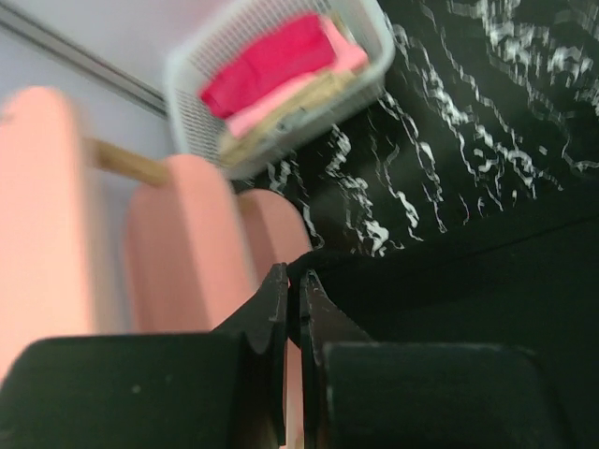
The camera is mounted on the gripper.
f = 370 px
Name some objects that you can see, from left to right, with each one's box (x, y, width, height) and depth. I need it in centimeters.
1. white plastic basket: [166, 0, 229, 180], 61.0 cm
2. red folded cloth: [199, 13, 137, 106], 53.8 cm
3. beige folded cloth: [220, 69, 137, 98], 45.2 cm
4. pink folded cloth: [226, 16, 142, 122], 48.1 cm

